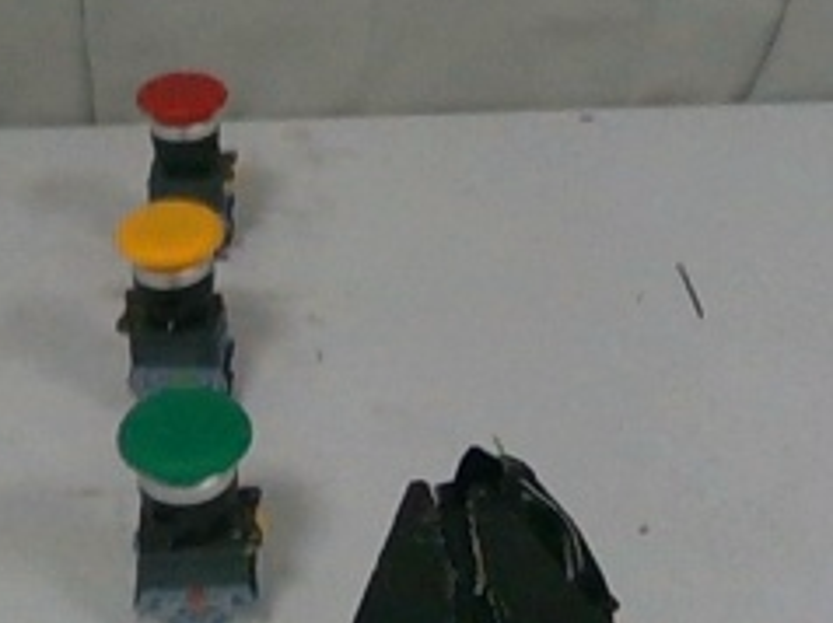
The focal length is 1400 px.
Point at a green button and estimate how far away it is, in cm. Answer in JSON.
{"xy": [183, 439], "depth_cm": 39.3}
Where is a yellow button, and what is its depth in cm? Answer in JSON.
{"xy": [166, 239], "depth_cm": 48.5}
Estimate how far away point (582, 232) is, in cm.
61.9
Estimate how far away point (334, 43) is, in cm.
68.8
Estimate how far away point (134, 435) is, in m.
0.394
